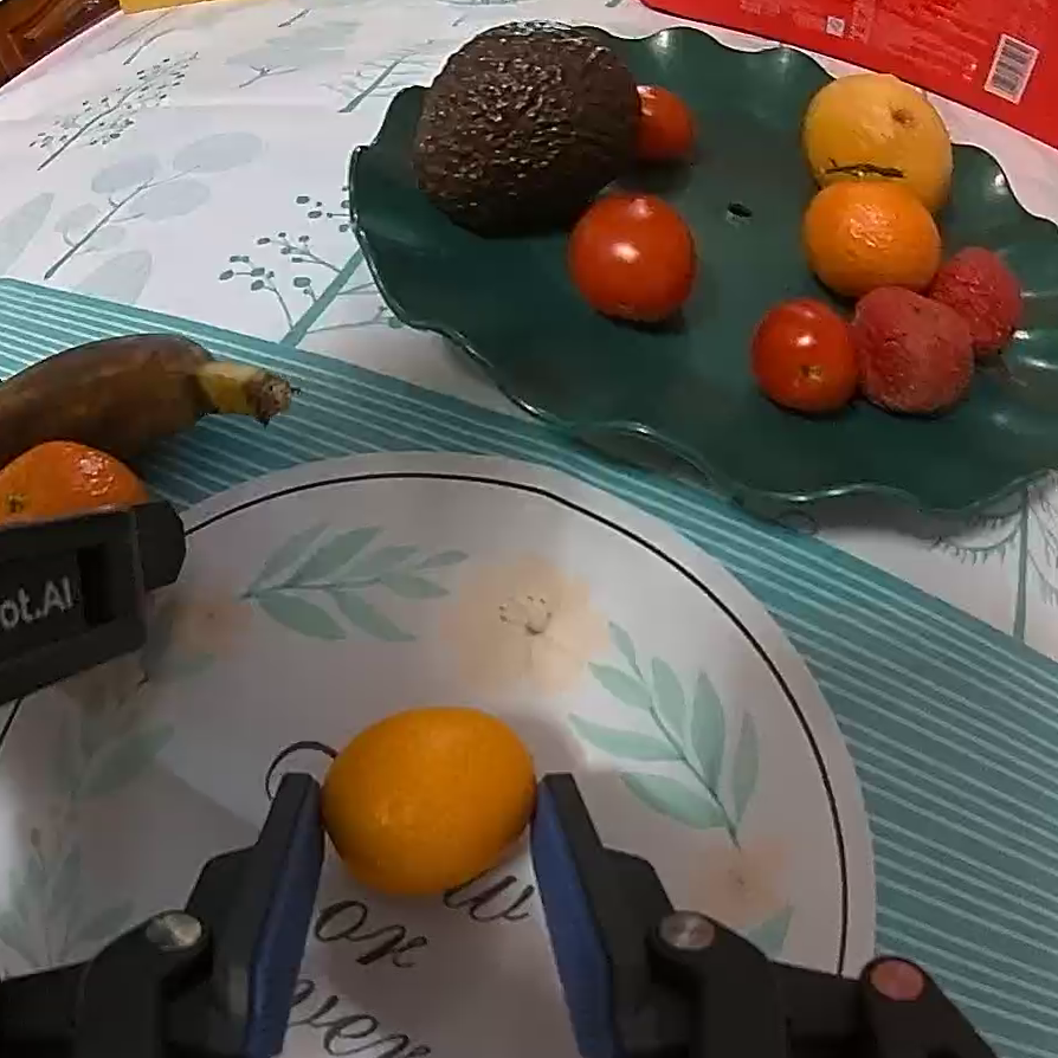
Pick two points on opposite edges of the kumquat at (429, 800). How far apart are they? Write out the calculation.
Physical size ≈ 3.2 cm
Opposite edges: (429, 708), (429, 897)
Size in pixels = 897 − 708 = 189 px
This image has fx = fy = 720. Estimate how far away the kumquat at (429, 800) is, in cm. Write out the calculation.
Distance from the camera = focal length × physical size ÷ size in pixels = 720 × 3.2 ÷ 189 = 12.2 cm
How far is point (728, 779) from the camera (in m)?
0.131
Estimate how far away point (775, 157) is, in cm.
20.2
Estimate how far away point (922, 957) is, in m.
0.108
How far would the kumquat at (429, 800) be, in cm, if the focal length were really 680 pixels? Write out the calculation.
Distance from the camera = focal length × physical size ÷ size in pixels = 680 × 3.2 ÷ 189 = 11.5 cm
